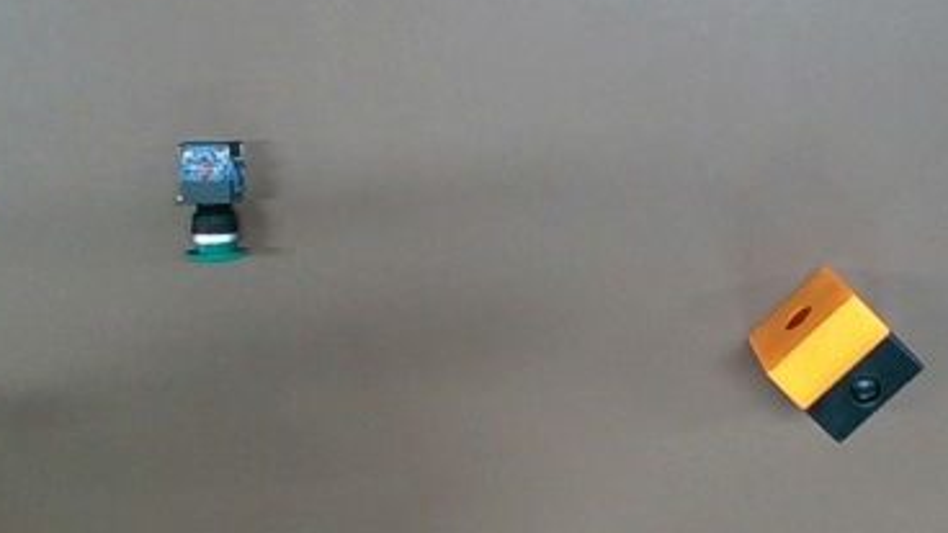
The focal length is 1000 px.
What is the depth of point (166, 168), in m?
0.67
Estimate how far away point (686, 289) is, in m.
0.67
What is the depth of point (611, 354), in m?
0.68
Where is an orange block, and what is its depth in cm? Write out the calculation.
Pixel: (820, 333)
Opposite edges: (771, 379), (858, 299)
Apparent size = sqrt((858 - 771)^2 + (379 - 299)^2) = 118 px
Actual size: about 7.1 cm
Distance from the camera = focal length * actual size / apparent size = 1000 * 7.1 / 118 = 60.2 cm
